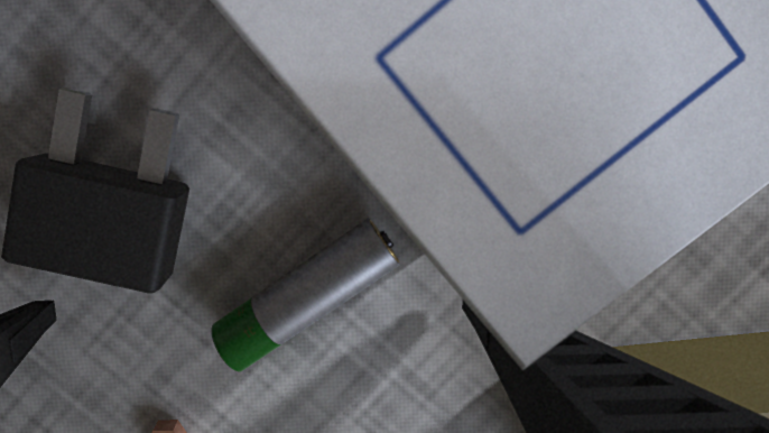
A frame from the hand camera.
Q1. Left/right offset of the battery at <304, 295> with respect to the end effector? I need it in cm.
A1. Roughly 1.2 centimetres right for the battery at <304, 295>.

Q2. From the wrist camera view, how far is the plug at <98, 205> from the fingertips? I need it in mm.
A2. The gap is 47 millimetres.

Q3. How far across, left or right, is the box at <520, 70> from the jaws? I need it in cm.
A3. About 4.3 centimetres right.

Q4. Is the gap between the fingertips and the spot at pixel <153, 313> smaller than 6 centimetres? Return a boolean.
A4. True

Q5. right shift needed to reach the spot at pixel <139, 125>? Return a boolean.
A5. False

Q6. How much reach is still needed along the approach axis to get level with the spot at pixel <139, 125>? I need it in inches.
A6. Looks like 0.4 inches.

